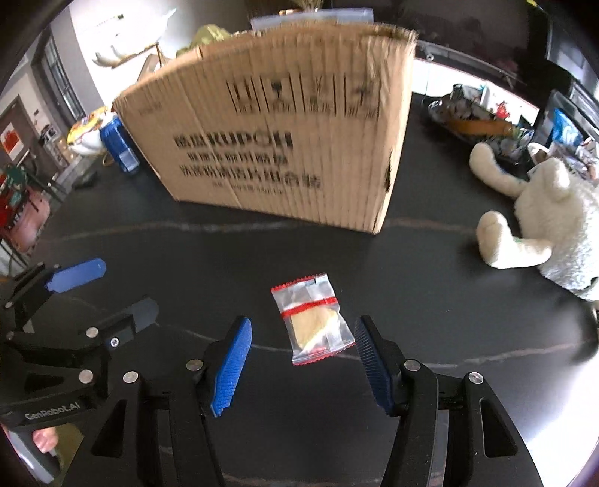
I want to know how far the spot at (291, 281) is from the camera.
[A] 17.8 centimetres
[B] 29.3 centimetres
A
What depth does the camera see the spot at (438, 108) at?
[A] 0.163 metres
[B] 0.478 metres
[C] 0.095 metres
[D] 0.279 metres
D
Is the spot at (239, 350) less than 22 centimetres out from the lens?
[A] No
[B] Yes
B
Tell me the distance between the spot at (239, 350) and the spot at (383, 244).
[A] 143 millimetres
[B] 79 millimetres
A
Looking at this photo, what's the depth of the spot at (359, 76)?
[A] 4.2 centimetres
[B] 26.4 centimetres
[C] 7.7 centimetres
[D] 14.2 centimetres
C
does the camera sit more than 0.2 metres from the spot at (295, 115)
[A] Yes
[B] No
B
